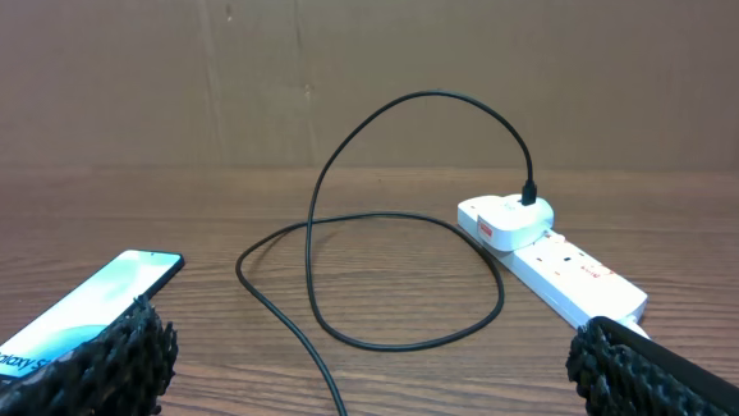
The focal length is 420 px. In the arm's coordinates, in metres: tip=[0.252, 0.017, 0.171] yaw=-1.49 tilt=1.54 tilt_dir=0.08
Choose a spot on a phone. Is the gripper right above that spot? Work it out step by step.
Phone: pixel (140, 270)
Going straight down, the gripper lands: below the image
Error right in the image ≈ -0.248 m
Error up in the image ≈ 0.255 m
Image right, in the arm's axes = (cos(yaw), sin(yaw)) = (cos(-1.49), sin(-1.49)) = (0.081, -0.997)
Image up, in the arm's axes = (-sin(yaw), cos(yaw)) = (0.997, 0.081)
Move = error right * image right + error up * image up = -0.248 * (0.081, -0.997) + 0.255 * (0.997, 0.081) = (0.234, 0.268) m
New position = tip + move = (0.252, 0.017) + (0.234, 0.268) = (0.486, 0.285) m
Distance to move = sqrt(0.234^2 + 0.268^2) = 0.356 m
Lined up (within 0.02 m)? 0.356 >= 0.02, so no
